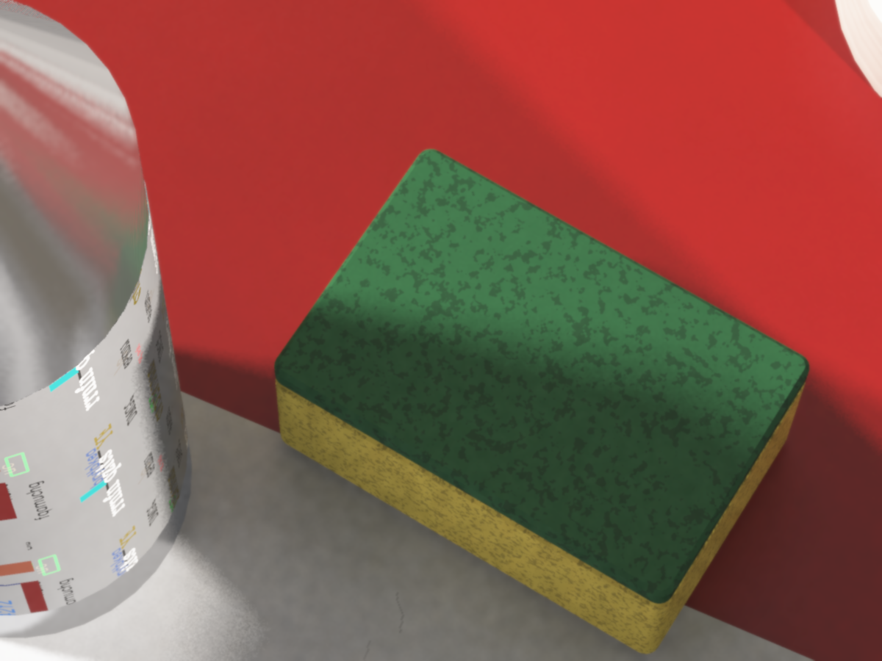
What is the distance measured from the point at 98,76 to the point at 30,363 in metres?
0.048

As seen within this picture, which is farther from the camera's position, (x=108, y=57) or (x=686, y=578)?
(x=108, y=57)

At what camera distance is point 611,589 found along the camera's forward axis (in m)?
0.584

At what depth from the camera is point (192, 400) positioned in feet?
2.064

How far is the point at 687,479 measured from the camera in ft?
1.908

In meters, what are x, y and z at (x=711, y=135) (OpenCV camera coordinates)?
(0.059, -0.043, 0.657)

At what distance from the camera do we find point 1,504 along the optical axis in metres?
0.537

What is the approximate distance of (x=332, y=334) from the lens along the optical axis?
23.33 inches

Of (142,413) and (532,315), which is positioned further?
(532,315)

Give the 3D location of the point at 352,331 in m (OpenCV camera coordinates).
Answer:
(-0.017, 0.000, 0.593)

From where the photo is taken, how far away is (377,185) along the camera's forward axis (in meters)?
0.651

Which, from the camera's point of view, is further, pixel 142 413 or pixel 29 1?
pixel 29 1

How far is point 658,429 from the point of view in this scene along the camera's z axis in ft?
1.922

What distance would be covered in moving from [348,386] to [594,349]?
1.93 inches

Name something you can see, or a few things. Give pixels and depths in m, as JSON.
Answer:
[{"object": "sponge", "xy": [537, 398], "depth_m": 0.588}]

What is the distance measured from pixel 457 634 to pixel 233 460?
0.060 metres

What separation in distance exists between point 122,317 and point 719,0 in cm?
21.3

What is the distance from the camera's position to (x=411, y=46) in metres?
0.664
